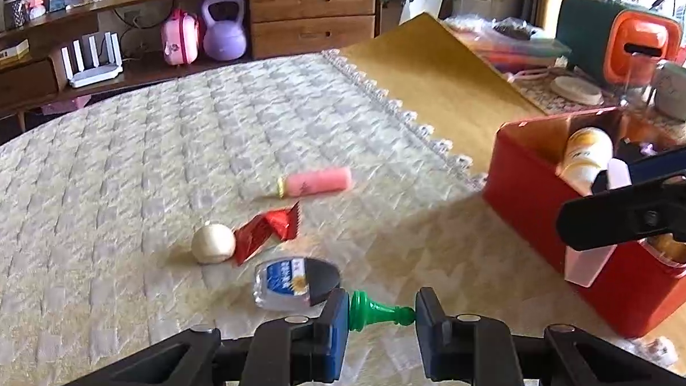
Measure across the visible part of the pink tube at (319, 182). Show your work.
True size: about 6.0 cm
Opposite edges: (278, 189), (351, 177)
Size in pixels = sqrt((351 - 278)^2 + (189 - 177)^2) = 74 px
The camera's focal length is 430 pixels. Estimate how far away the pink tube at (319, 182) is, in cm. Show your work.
Distance from the camera = focal length * true size / size in pixels = 430 * 6.0 / 74 = 34.9 cm
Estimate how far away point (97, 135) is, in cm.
42.1
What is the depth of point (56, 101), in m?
1.35
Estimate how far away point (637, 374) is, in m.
0.07
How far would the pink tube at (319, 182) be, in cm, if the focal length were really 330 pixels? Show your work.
Distance from the camera = focal length * true size / size in pixels = 330 * 6.0 / 74 = 26.8 cm
